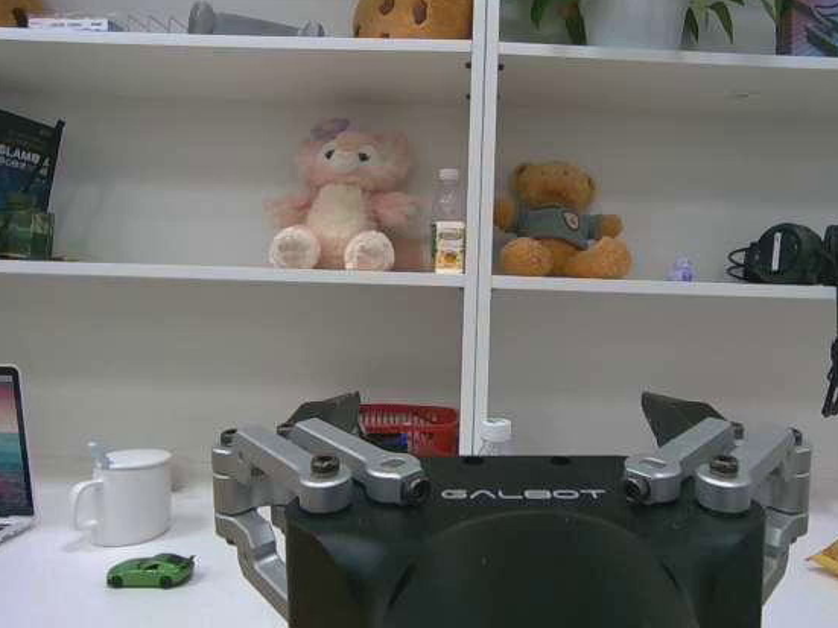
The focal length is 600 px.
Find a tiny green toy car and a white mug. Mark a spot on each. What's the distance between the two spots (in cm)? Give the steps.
Tiny green toy car: pixel (151, 567), depth ~ 62.1 cm
White mug: pixel (128, 496), depth ~ 71.2 cm
Offset across the image ~ 8.7 cm
Depth offset = 71.2 - 62.1 = 9.1 cm
Straight-line distance = sqrt(offset across the image**2 + depth offset**2) = sqrt(8.7**2 + 9.1**2) = 12.6 cm
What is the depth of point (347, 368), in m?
1.08
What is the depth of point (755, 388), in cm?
110.0
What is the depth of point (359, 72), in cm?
96.0
